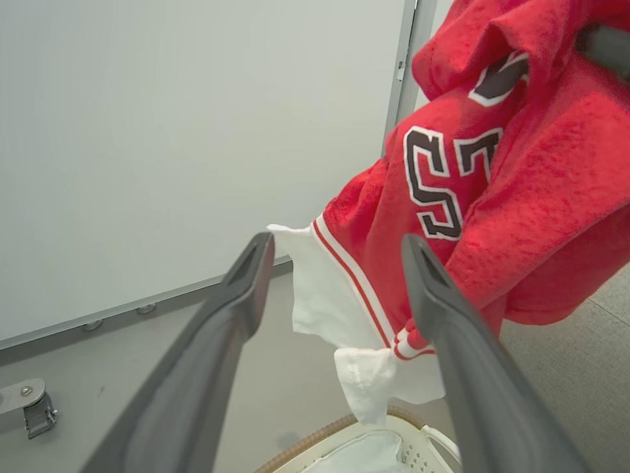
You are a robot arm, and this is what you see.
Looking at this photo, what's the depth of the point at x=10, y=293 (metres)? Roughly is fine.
Around 0.53 metres.

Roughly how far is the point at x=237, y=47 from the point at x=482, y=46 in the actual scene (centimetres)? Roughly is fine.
Around 49 centimetres.

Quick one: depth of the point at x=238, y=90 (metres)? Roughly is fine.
Around 0.55 metres.

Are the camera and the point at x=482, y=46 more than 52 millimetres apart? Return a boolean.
True

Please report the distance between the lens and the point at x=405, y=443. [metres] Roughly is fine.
Around 0.42 metres.

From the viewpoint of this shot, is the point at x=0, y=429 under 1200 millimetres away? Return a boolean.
True

